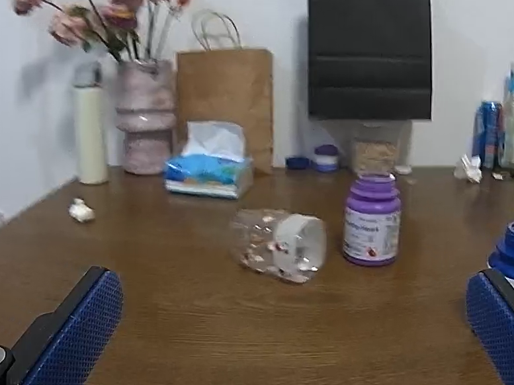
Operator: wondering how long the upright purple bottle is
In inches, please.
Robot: 4.1 in
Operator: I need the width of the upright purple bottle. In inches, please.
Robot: 2.5 in
